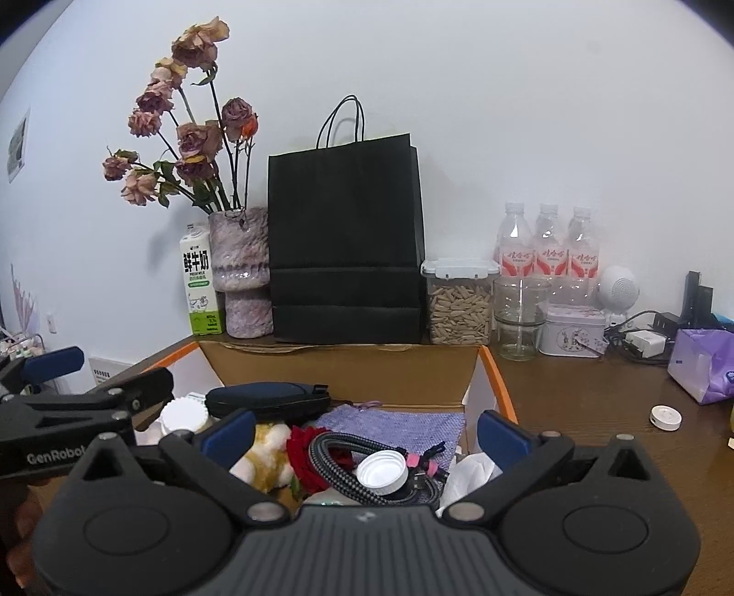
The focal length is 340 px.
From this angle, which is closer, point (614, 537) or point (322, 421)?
point (614, 537)

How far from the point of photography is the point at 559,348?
0.459 meters

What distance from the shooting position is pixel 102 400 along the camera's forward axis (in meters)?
0.115

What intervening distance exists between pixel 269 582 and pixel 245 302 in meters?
0.618

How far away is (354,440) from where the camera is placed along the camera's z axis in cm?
23.0

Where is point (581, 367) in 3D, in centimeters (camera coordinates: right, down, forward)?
(30.4, 5.2, 41.5)

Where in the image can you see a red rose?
(305,454)

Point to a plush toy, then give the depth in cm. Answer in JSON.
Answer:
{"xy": [266, 456], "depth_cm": 22.3}

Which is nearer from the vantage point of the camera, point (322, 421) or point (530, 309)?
point (322, 421)

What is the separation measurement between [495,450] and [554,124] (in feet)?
2.041

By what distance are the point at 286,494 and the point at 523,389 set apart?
0.294m

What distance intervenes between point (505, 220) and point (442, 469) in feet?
1.482

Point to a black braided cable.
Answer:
(337,460)

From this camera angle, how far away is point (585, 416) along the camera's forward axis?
0.999 feet

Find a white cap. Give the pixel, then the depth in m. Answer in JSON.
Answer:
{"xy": [382, 472], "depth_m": 0.188}

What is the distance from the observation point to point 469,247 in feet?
1.921

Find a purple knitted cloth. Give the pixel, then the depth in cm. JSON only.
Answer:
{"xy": [390, 424], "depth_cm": 30.2}

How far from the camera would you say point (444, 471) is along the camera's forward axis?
0.224 metres

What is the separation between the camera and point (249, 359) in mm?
382

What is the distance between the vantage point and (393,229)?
497mm

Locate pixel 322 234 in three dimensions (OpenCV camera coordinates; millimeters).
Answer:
(-73, -157, 535)

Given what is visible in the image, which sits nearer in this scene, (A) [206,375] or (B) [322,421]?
(B) [322,421]

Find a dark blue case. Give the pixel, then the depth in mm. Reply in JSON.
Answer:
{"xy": [269, 399], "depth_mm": 245}
